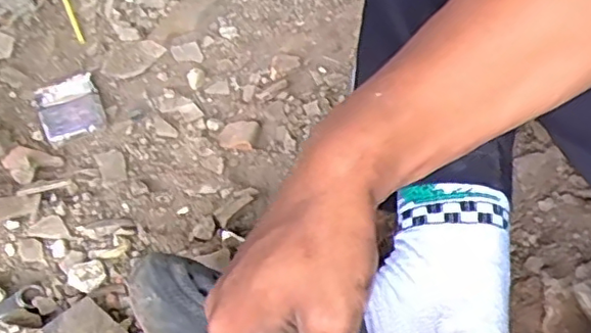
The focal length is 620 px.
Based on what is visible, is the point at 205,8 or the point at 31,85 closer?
the point at 31,85

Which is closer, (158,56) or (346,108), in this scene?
(346,108)

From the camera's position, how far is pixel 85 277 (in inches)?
19.98

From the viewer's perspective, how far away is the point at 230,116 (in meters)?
0.68

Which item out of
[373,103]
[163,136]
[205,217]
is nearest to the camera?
[373,103]

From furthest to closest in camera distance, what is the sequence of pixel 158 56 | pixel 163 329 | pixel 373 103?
pixel 158 56 → pixel 163 329 → pixel 373 103

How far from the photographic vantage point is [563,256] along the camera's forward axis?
51.7cm

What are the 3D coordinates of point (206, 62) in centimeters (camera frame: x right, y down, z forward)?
(-11.1, -12.8, 76.5)

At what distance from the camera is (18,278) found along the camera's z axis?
20.87 inches

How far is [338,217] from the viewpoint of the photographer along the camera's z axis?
0.28 metres

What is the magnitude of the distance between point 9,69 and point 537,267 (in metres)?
0.62

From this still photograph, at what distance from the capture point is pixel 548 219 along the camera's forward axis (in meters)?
0.56

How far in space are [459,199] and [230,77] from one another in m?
0.40

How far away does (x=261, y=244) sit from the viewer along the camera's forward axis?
0.922ft

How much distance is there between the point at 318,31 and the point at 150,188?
0.34 m

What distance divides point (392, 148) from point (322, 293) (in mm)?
76

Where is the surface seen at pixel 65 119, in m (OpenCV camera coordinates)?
(-0.248, -0.051, 0.668)

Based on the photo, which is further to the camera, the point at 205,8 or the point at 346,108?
the point at 205,8

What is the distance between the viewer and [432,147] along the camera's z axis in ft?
0.99

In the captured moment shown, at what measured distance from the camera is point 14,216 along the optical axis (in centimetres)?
56.8

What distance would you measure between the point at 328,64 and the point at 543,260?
1.176 ft

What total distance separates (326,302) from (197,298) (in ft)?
0.49

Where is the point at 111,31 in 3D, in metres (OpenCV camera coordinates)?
(-0.237, -0.175, 0.798)
